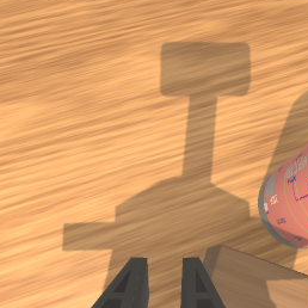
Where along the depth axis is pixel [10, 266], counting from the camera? 25.1 centimetres
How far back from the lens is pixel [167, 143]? 27.5 centimetres
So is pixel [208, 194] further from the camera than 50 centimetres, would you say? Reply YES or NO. NO
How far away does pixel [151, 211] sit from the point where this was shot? 26.1 centimetres
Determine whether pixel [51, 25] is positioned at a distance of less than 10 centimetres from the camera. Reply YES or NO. NO
